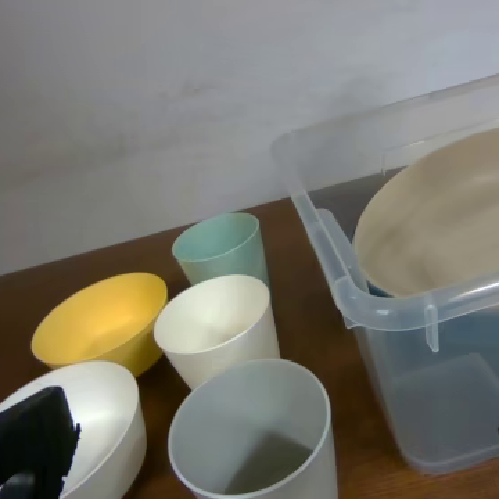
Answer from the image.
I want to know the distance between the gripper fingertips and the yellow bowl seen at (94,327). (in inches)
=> 15.2
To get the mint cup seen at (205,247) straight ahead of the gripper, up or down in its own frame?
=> down
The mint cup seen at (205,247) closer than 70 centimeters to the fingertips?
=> Yes.
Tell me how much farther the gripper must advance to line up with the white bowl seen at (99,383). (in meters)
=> 0.180
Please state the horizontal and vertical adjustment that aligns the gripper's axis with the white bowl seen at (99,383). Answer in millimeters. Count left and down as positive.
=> (141, 158)
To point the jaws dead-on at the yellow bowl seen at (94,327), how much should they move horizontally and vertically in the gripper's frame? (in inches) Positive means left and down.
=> (7.5, 7.2)
